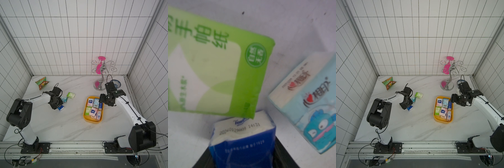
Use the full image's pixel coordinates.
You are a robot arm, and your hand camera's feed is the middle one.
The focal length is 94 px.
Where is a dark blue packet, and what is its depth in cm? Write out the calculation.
Location: (242, 142)
Endpoints: (210, 139), (275, 139)
Size in the image = 275 − 210 = 65 px
True size ≈ 4.6 cm
Depth = focal length × true size / size in the image = 94 × 4.6 / 65 = 6.7 cm
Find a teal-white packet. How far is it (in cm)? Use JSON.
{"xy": [318, 109], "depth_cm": 7.0}
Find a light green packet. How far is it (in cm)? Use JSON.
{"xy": [191, 65], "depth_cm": 4.7}
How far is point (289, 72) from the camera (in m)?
0.09
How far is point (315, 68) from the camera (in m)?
0.07
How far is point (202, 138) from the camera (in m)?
0.09
